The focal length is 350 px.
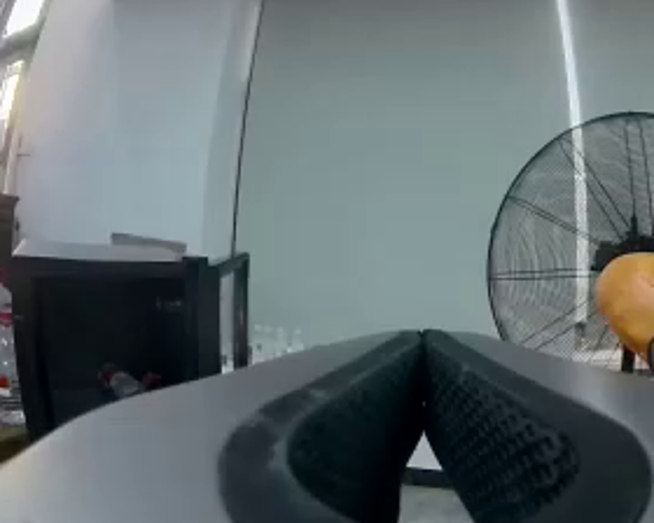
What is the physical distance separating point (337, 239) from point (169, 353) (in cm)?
111.6

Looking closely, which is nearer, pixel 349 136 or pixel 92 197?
pixel 349 136

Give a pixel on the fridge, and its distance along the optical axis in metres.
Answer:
[115, 328], 0.987 metres

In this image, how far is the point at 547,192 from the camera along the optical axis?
0.728 meters

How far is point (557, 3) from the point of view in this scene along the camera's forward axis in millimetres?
1300

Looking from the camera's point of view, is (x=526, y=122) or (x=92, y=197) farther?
(x=92, y=197)

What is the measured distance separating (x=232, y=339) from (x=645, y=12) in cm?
254.2

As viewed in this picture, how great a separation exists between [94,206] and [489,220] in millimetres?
2491

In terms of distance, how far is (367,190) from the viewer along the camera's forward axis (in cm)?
183.5

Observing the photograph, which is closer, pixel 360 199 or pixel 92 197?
pixel 360 199

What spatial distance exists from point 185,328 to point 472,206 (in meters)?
1.356

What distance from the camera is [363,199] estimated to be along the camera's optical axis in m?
1.850

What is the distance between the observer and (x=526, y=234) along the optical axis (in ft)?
2.466

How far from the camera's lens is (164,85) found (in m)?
2.037

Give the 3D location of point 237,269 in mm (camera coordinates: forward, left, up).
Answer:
(1190, 289, -30)

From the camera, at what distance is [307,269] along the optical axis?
2.010 m

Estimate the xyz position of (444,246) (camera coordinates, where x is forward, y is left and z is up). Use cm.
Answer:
(171.5, -58.0, 6.1)

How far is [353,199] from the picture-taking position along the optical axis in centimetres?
187.0
